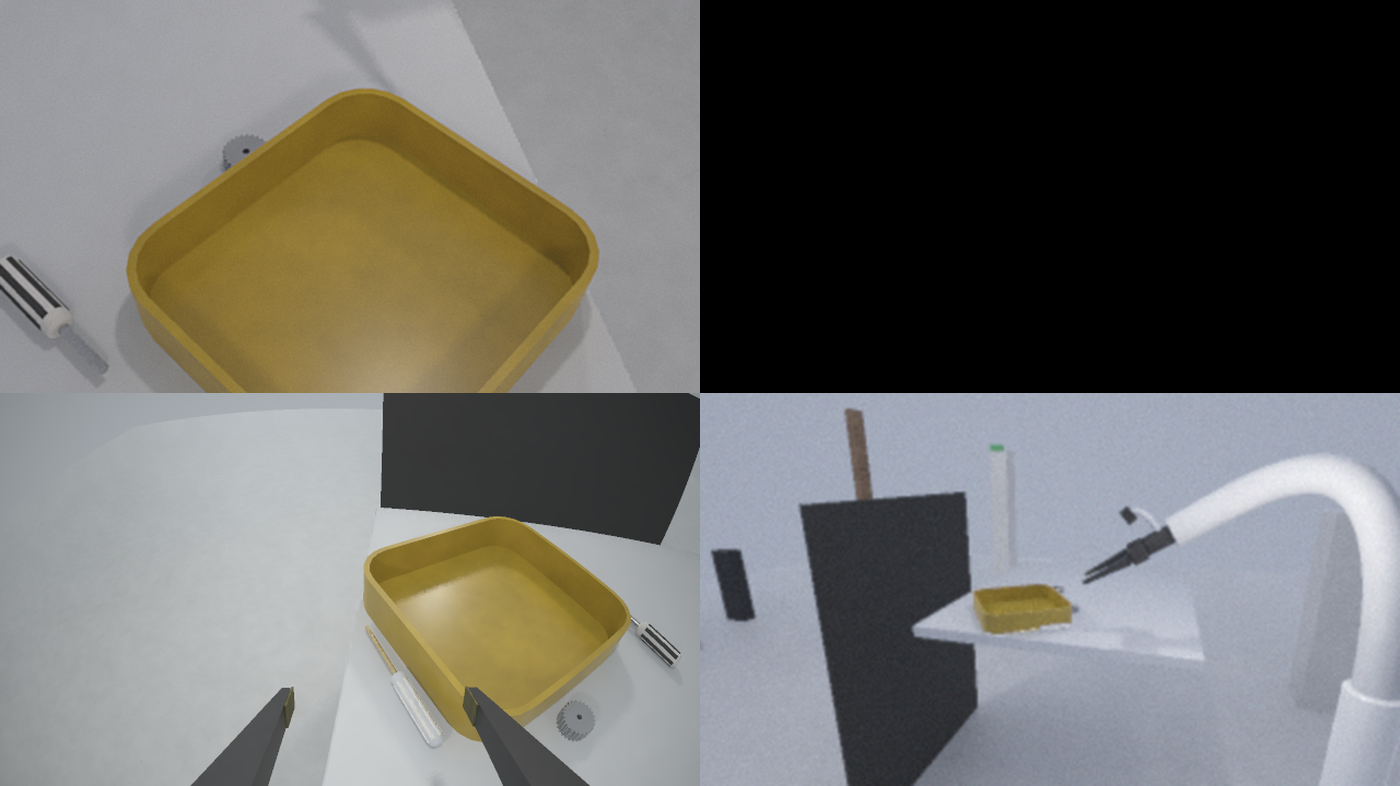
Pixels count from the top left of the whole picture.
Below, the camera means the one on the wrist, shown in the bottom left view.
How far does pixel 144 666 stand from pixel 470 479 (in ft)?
4.504

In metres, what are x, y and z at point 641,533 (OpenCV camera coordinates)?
(0.828, -0.160, 0.765)

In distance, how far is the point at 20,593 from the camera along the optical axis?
5.396ft

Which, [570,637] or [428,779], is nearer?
[428,779]

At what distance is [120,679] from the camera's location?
1231 mm

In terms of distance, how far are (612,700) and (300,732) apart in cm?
99.0

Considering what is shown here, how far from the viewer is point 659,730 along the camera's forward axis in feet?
0.814

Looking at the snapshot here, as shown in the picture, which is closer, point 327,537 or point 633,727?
point 633,727

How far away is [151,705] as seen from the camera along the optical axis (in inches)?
45.49

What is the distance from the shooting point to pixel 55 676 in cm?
121.1

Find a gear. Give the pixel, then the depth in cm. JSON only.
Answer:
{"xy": [575, 720], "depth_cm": 26.0}

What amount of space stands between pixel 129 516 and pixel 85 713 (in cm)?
168.5

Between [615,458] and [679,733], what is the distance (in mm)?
698

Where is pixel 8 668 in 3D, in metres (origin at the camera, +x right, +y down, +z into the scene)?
(-1.778, 0.413, 1.209)

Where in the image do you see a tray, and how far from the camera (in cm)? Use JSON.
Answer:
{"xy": [492, 617], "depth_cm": 37.7}

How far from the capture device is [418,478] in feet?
2.644

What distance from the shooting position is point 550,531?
1.708 feet

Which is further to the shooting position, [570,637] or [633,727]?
[570,637]

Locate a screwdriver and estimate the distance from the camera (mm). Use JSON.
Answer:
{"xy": [412, 701], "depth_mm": 290}

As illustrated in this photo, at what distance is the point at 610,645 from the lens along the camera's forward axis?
0.917 ft
